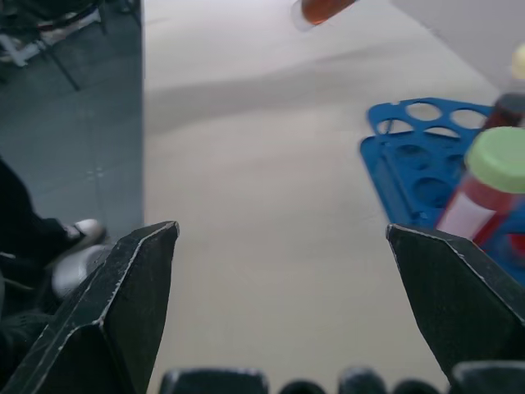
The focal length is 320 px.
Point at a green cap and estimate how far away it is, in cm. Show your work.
Pixel: (495, 159)
Edge pixels: (495, 127), (495, 189)
Apparent span = 189 - 127 = 62 px
Actual span ≈ 3.1 cm
Distance from the camera = focal length · actual span / apparent span = 320 · 3.1 / 62 = 16.0 cm
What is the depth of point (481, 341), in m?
0.063
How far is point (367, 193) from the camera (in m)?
0.282
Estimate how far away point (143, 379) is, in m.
0.069
